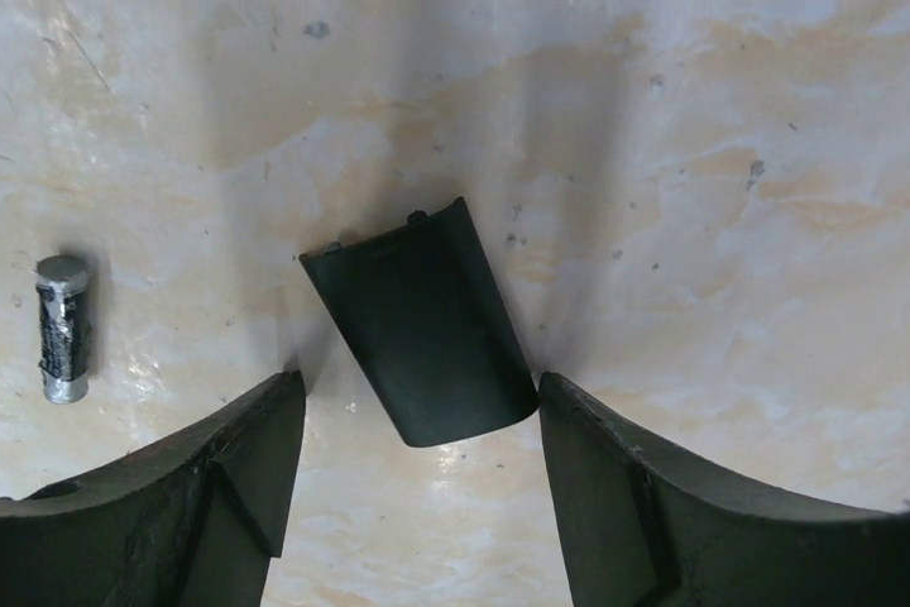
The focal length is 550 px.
Measured sideways from the fingers, the position of the slim dark battery at x=63, y=272 is 7.8 cm left.
